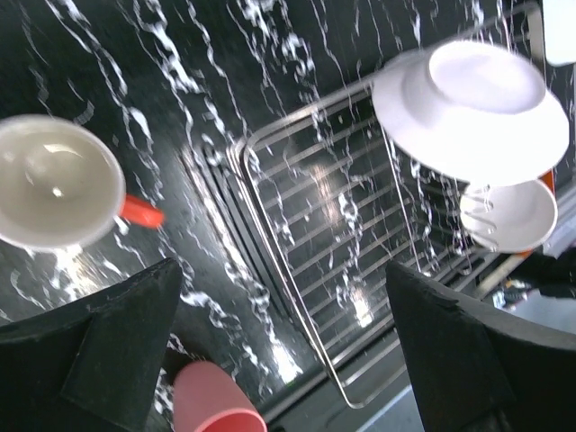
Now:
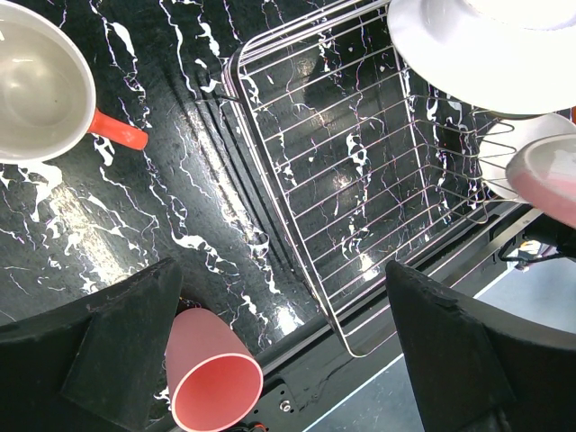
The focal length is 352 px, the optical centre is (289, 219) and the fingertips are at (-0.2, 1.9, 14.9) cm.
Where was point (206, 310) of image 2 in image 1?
[210, 362]
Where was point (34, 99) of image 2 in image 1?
[61, 181]
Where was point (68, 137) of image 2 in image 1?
[95, 219]
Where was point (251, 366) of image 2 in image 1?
[256, 422]
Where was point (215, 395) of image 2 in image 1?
out of view
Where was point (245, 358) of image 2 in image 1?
[250, 414]
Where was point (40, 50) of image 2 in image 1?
[68, 142]
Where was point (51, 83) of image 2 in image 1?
[77, 166]
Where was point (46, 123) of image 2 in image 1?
[69, 199]
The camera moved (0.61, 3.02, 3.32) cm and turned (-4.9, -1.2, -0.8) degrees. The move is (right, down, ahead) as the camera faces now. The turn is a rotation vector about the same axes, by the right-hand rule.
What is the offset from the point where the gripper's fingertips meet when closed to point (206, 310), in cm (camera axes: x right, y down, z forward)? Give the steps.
In image 1: (210, 362)
Lens distortion: small, but the shift is too small to rely on once the turn is undone
Estimated depth ~ 37.6 cm
Right of the camera = (x - centre x) * depth / focal length = (206 - 289) * 37.6 / 352 = -8.9 cm
Down from the camera = (y - centre y) * depth / focal length = (310 - 219) * 37.6 / 352 = 9.7 cm
Offset = (right, down, depth) - fingertips = (-8.9, 9.7, 37.6) - (-0.2, 1.9, 14.9) = (-8.7, 7.8, 22.7) cm
Between the fingers? no
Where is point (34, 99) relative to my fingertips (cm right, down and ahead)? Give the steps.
In image 1: (61, 181)
Lens distortion: small
Corrected for the turn = (61, 181) rotated by (4.9, 1.2, 0.8) degrees = (69, 148)
Disparity in y = 148 - 99 = 49 px
Pixels from centre = 148 - 219 = -71 px
Depth = (focal length * move down - pixels from centre * move ahead) / disparity = (352 * 3.02 - (-71) * 3.32) / 49 = (1063.04 - (-235.72)) / 49 = 1298.76 / 49 = 26.5 cm
Right of the camera ~ -19.5 cm
Down from the camera ~ -9.2 cm
Offset = (right, down, depth) - fingertips = (-19.5, -9.2, 26.5) - (-0.2, 1.9, 14.9) = (-19.3, -11.1, 11.6) cm
Between the fingers? no
